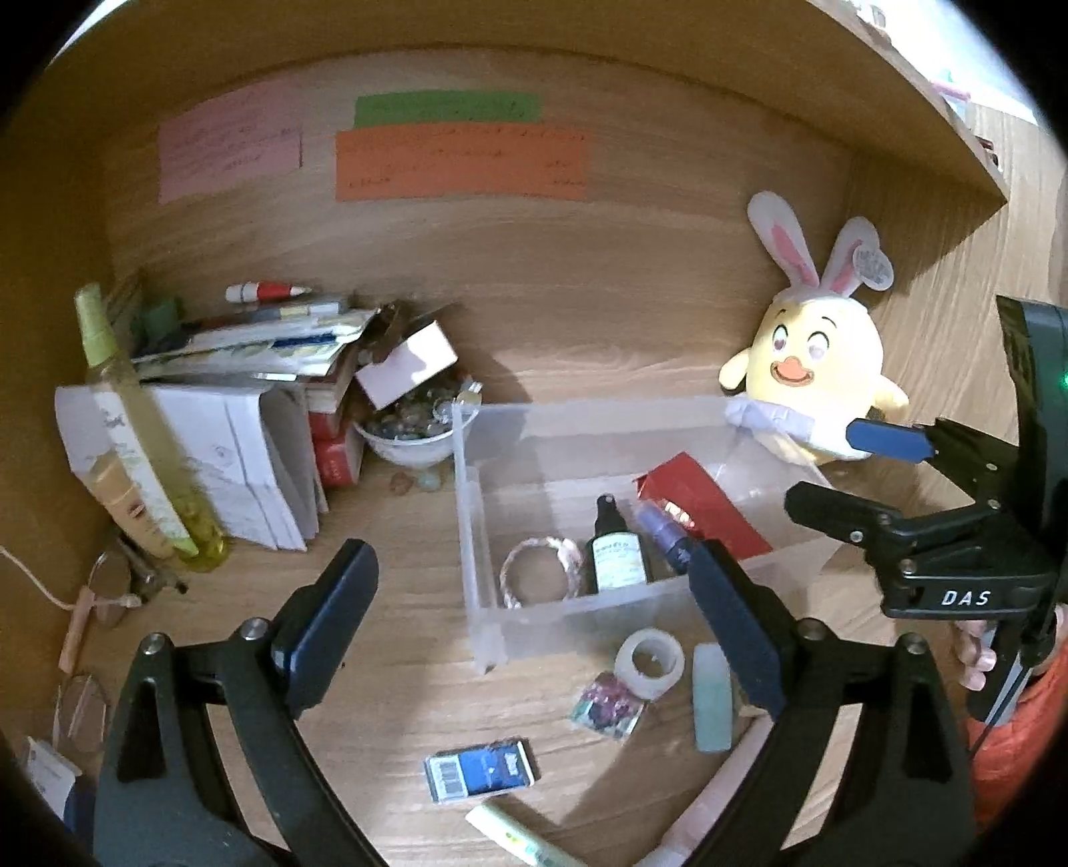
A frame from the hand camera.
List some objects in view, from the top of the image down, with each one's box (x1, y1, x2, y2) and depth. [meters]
- orange paper note: [336, 122, 588, 201], 0.255 m
- yellow chick plush toy: [719, 191, 908, 464], 0.308 m
- clear plastic bin: [453, 397, 840, 672], 0.327 m
- white bowl: [354, 411, 477, 470], 0.298 m
- red paper envelope: [636, 452, 772, 561], 0.305 m
- purple small bottle: [634, 500, 695, 575], 0.264 m
- white tape roll: [614, 628, 685, 700], 0.206 m
- light blue eraser: [692, 644, 734, 753], 0.191 m
- blue small box: [425, 740, 535, 803], 0.156 m

